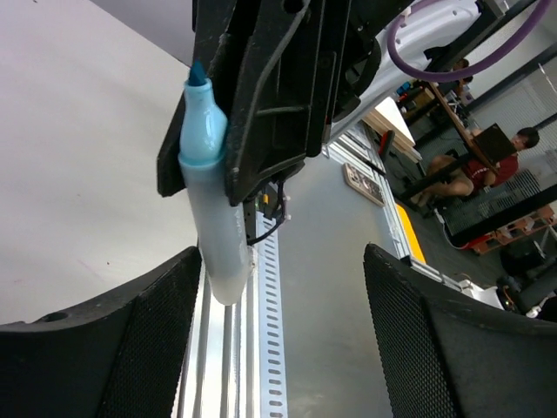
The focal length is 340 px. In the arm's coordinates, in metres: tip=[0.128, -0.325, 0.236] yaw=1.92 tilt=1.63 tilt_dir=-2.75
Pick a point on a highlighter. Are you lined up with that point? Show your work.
Highlighter: at (213, 218)
Going straight down, the gripper lands at: (105, 385)
Offset right in the picture ≈ -0.040 m (measured in the arm's xy plane; from this camera angle, the point appears right of the landing spot)
Offset up in the picture ≈ -0.013 m (measured in the arm's xy plane; from this camera angle, the point appears above the landing spot)
Picture right, in the arm's axes = (cos(yaw), sin(yaw)) = (cos(1.92), sin(1.92)) = (-0.342, 0.940)
Picture up, in the arm's axes = (-sin(yaw), cos(yaw)) = (-0.940, -0.342)
Move = offset right × picture right + offset up × picture up = -0.040 × (-0.342, 0.940) + (-0.013) × (-0.940, -0.342) = (0.026, -0.033) m
Goal = tip + move = (0.128, -0.325) + (0.026, -0.033) = (0.154, -0.358) m
Length of the move = √(0.026² + (-0.033)²) = 0.042 m
Lined up (within 0.02 m)? 0.042 ≥ 0.02, so no
